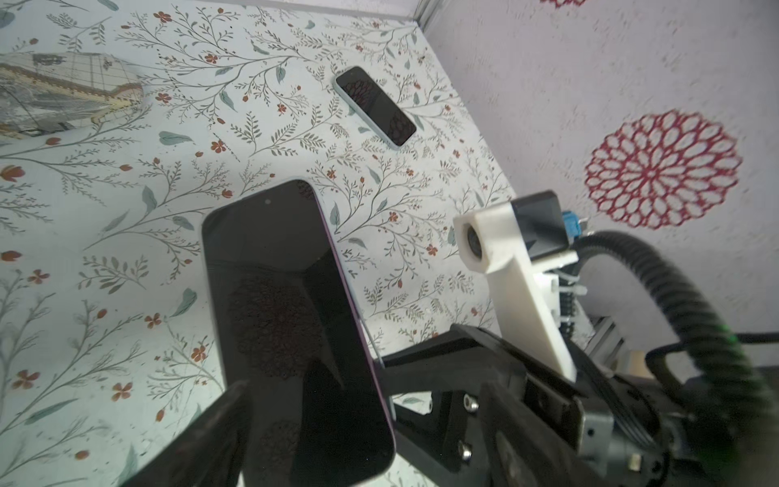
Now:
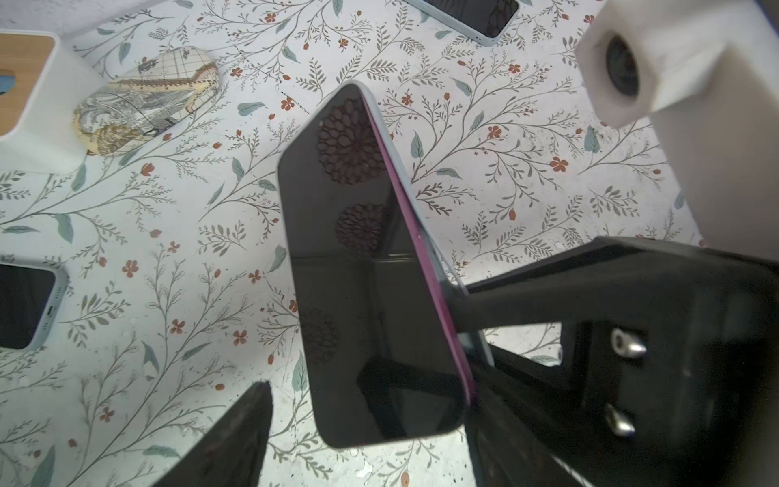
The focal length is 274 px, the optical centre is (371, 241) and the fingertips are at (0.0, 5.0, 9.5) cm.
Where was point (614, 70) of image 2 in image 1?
[471, 241]
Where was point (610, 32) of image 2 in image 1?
[469, 224]
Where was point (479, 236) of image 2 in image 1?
[375, 298]
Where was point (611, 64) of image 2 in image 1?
[469, 237]
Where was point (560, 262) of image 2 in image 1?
[437, 346]
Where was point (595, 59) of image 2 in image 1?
[462, 232]
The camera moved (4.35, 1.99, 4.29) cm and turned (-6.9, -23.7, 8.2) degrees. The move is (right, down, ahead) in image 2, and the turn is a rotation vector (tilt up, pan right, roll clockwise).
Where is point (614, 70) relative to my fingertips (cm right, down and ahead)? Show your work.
In image 1: (471, 241)
Lens distortion: small, but non-square pixels can throw off triangulation
Estimated depth ~ 8.0 cm
Right of the camera ~ 7.2 cm
Down from the camera ~ -4.7 cm
From the fingertips = (right, down, depth) - fingertips = (7.2, -4.7, 8.0) - (0.0, 5.0, 9.5) = (7.2, -9.7, -1.5) cm
Would closing now pinch that exact spot? no
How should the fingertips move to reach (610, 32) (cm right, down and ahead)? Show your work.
In image 1: (469, 224)
Lens distortion: small, but non-square pixels can throw off triangulation
Estimated depth ~ 7.6 cm
Right of the camera ~ 6.7 cm
Down from the camera ~ -5.5 cm
From the fingertips = (right, down, depth) - fingertips = (6.7, -5.5, 7.6) - (0.0, 5.0, 9.5) = (6.7, -10.5, -1.9) cm
Would closing now pinch that exact spot? no
